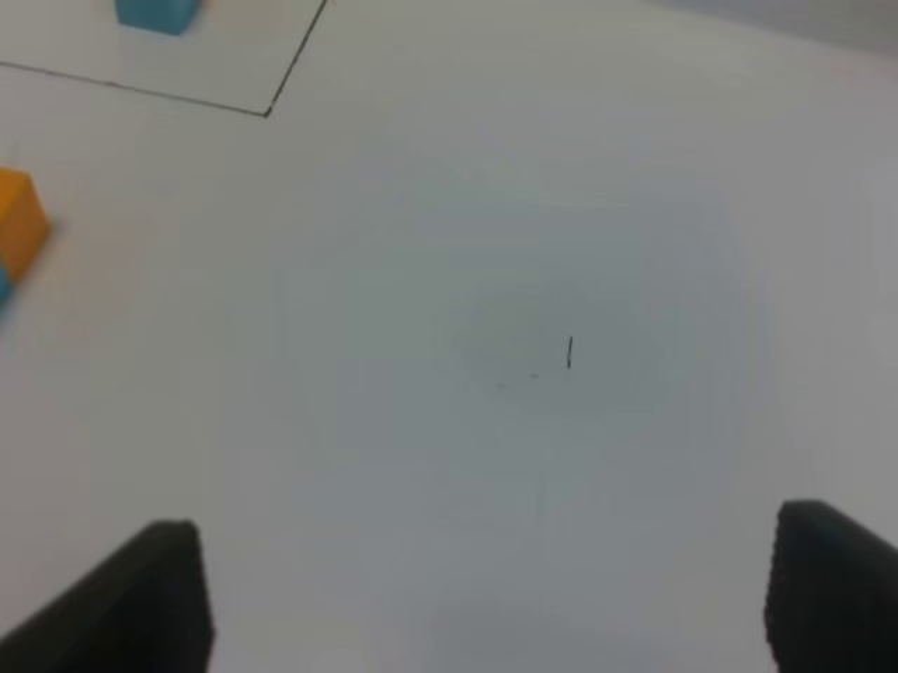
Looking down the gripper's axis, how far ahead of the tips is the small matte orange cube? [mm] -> 323 mm
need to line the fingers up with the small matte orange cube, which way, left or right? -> left
